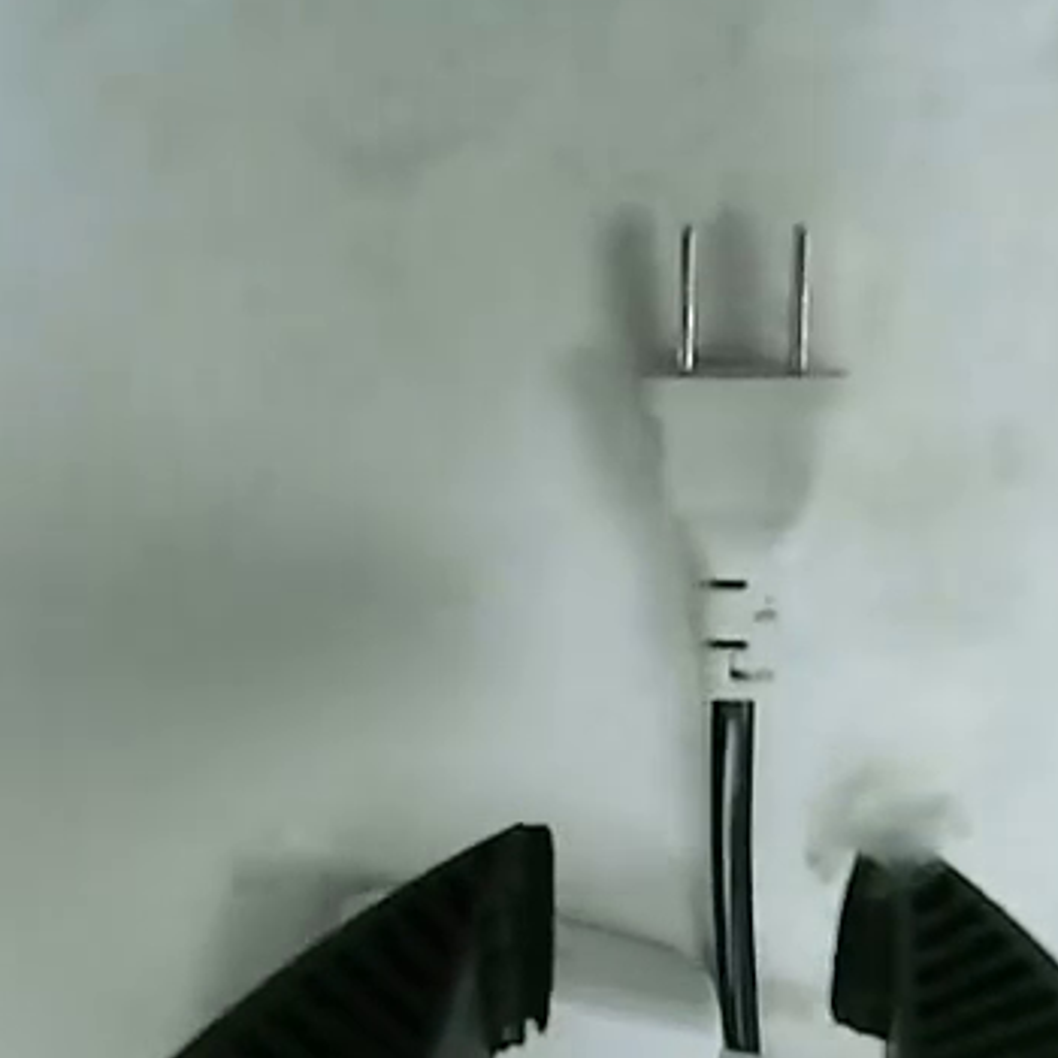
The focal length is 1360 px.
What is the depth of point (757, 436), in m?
0.15
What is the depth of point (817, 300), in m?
0.16
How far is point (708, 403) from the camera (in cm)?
15.1
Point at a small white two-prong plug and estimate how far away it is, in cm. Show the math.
Location: (736, 421)
Edges: (660, 438), (811, 471)
Size in the image = √((811 - 660)² + (471 - 438)²) = 155 px
True size ≈ 1.9 cm
Depth = focal length · true size / size in the image = 1360 · 1.9 / 155 = 16.7 cm
